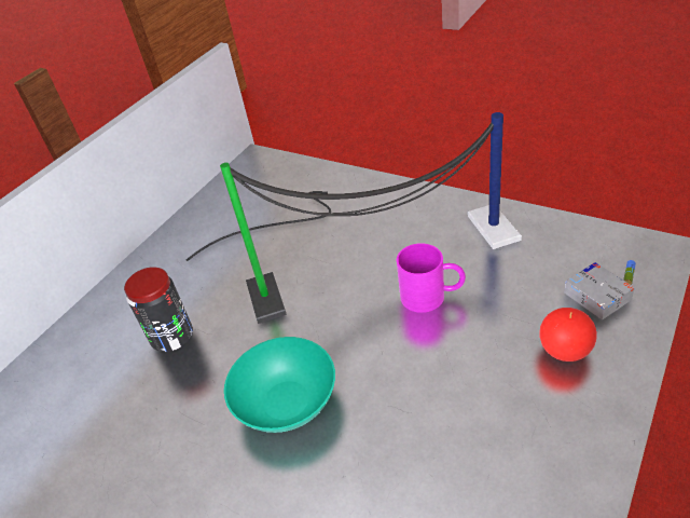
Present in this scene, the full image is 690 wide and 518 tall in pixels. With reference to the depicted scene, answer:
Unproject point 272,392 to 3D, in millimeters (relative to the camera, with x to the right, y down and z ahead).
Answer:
(-116, 212, 1011)

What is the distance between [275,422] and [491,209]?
558mm

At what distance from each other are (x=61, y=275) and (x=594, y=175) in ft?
6.02

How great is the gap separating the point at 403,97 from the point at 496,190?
1829 millimetres

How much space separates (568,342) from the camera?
93.7 centimetres

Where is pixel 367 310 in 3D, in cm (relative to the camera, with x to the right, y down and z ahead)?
(3.9, 9.0, 111.9)

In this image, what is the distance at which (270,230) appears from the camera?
4.333ft

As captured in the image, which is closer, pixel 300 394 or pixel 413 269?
pixel 300 394

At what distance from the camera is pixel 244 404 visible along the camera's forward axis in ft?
3.22

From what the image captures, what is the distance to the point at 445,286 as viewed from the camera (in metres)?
1.10

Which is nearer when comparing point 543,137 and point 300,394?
point 300,394

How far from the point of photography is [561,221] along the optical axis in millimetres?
1222

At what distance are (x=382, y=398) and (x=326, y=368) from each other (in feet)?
0.32

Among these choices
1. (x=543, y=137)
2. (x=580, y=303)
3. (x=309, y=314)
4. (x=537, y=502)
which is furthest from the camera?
(x=543, y=137)

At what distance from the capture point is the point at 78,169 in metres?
1.16

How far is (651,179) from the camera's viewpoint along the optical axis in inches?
87.83

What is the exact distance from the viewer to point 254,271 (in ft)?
3.65

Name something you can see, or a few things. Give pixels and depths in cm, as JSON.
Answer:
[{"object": "mug", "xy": [424, 285], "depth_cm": 105.4}, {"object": "jar", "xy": [159, 309], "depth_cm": 103.7}, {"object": "box", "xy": [598, 290], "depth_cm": 104.1}]
